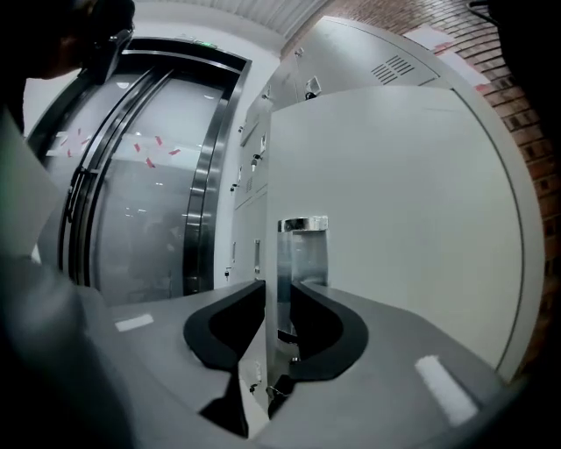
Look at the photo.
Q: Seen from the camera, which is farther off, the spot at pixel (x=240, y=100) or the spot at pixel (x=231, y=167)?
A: spot at pixel (x=240, y=100)
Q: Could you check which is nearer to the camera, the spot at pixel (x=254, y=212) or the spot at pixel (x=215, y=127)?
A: spot at pixel (x=254, y=212)
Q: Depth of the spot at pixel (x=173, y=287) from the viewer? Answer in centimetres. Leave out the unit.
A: 62.7
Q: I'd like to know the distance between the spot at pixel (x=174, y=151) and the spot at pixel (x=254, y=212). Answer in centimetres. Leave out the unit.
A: 88.6
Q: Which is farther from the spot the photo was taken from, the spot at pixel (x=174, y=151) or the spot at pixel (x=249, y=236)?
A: spot at pixel (x=174, y=151)
